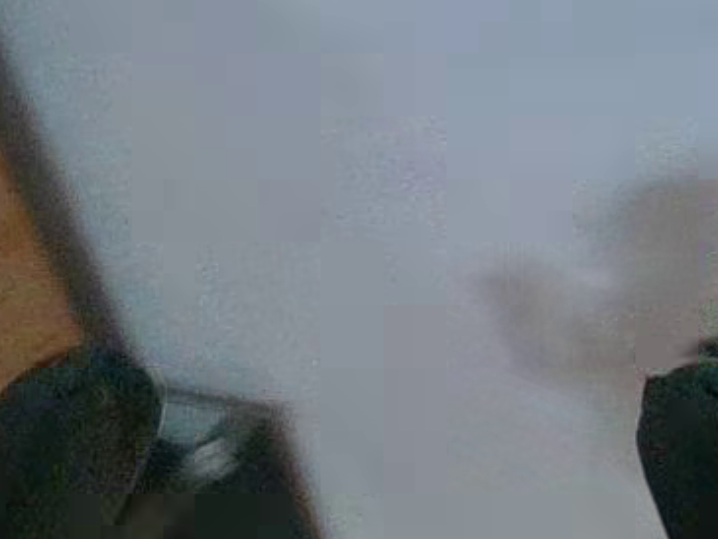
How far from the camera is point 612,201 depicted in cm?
40.1

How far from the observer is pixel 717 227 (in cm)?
37.8

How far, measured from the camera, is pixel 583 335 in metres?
0.451

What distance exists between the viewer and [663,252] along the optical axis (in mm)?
400

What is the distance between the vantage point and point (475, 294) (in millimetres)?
475

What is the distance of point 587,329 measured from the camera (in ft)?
1.469
